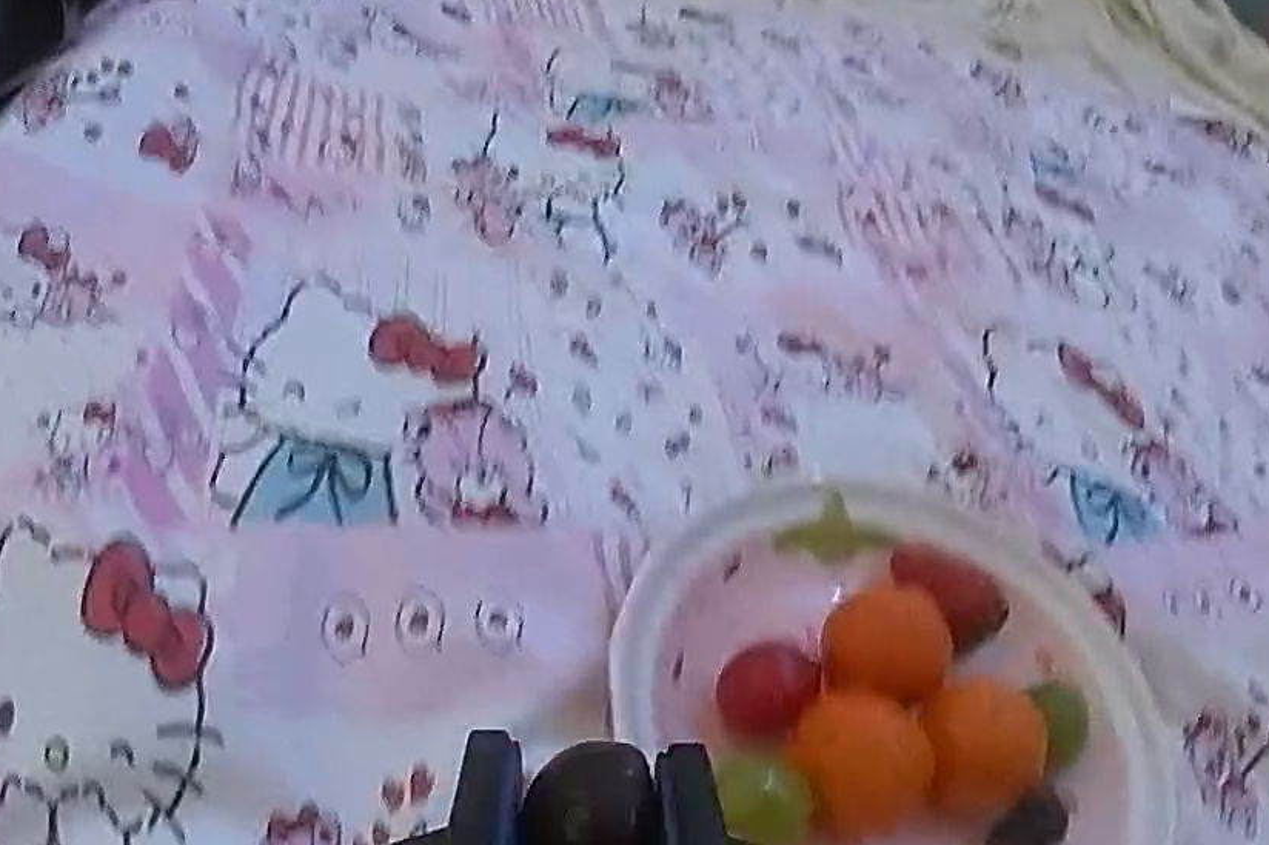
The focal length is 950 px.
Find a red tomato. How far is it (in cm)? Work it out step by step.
Position in the image: (766, 690)
Edges: (728, 735), (796, 644)
Size in the image = √((796 - 728)² + (735 - 644)²) = 114 px
Physical size ≈ 3.4 cm
Distance from the camera = focal length · physical size / size in the image = 950 · 3.4 / 114 = 28.3 cm
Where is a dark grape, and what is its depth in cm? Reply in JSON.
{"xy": [1027, 828], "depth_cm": 25.9}
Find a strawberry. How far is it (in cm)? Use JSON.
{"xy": [955, 590], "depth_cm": 30.7}
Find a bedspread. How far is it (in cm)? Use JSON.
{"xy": [347, 497], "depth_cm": 28.7}
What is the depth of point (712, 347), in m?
0.394
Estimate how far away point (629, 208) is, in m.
0.455
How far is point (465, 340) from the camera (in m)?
0.359
